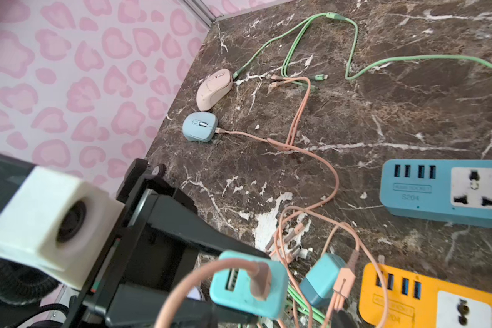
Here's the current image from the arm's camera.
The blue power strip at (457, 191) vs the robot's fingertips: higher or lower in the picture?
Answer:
higher
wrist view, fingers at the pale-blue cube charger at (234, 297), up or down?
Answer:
down
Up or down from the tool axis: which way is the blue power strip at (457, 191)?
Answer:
down
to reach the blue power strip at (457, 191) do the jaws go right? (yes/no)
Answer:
yes
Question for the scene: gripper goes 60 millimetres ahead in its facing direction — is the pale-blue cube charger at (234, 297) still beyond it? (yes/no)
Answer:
no
